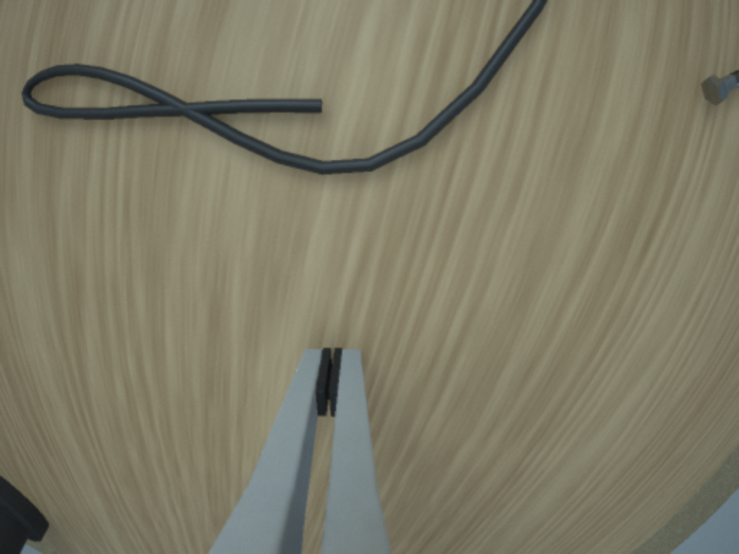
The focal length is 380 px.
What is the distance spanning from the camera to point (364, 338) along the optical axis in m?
0.116

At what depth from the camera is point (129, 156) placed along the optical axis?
0.090 metres

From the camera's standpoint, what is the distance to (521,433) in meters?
0.139

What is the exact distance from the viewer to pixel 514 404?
0.132m

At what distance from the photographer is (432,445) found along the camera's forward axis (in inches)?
5.44

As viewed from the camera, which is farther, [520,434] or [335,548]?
[520,434]

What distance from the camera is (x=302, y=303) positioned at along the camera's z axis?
111 mm

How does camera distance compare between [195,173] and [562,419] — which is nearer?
[195,173]

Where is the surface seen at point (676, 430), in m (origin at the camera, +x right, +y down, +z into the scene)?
(0.179, 0.090, 0.154)

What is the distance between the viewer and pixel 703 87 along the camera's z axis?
0.082 meters

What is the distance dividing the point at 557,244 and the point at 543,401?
66 mm

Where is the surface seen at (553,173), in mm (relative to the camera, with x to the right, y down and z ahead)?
(53, -30, 97)

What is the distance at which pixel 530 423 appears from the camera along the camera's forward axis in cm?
13.7

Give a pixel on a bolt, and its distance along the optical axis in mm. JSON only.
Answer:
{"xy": [719, 87], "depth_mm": 75}

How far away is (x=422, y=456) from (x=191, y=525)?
0.146 metres

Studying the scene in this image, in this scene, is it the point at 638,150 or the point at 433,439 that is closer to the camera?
the point at 638,150

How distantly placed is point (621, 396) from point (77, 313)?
226 millimetres

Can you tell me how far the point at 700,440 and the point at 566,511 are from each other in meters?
0.108
